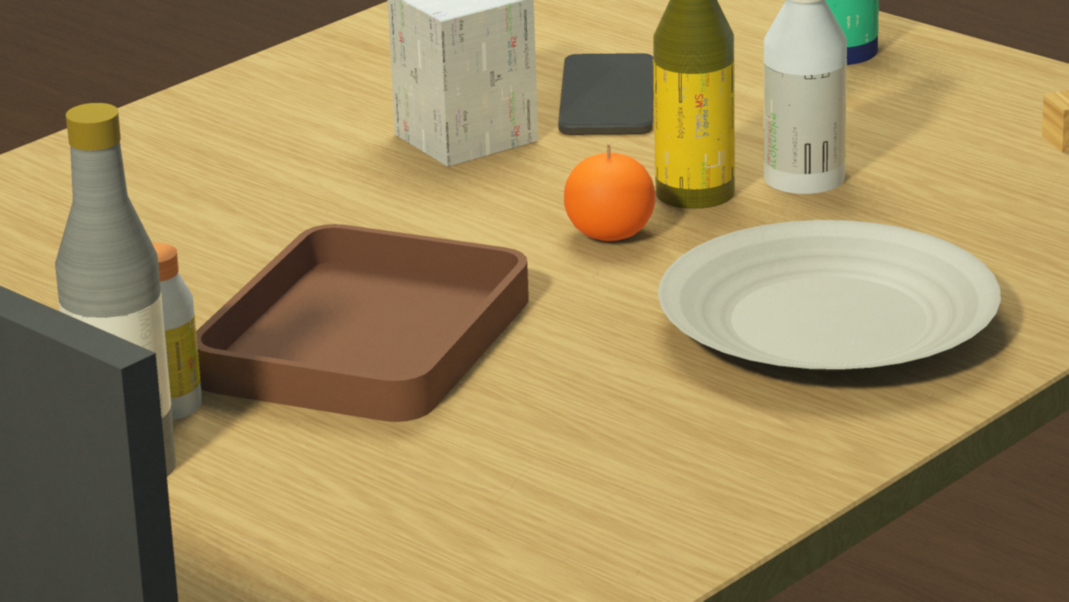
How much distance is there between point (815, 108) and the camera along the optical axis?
2.272 metres

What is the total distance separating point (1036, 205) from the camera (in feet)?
7.448

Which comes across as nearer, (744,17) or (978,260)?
(978,260)

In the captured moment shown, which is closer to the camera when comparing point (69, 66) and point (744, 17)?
point (744, 17)

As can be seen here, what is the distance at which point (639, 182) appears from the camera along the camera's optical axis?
221.2cm

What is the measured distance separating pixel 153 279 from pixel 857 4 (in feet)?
2.573

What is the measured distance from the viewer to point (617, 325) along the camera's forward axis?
6.961 feet

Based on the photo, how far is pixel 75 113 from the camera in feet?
6.133

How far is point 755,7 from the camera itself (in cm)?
263.2

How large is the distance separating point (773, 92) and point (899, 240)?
0.163 m

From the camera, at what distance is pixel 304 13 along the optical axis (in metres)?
4.540

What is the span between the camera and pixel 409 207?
2.300 meters

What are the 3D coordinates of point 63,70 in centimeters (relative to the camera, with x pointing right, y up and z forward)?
(-63.1, 30.9, 437.3)

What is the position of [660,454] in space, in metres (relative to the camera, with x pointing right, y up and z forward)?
(0.076, -0.093, 1.963)

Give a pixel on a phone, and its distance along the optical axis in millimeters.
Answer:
(607, 94), 2455 millimeters

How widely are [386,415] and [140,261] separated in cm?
20.4

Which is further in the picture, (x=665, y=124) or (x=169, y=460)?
(x=665, y=124)

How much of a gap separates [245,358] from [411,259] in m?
0.198

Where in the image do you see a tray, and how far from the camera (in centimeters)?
(363, 322), 213.1 centimeters
